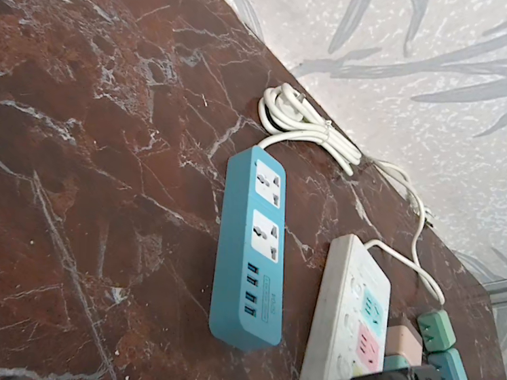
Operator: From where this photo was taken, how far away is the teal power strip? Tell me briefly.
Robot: Around 36.0 cm.
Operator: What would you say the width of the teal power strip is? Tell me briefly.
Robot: About 5.8 cm across.
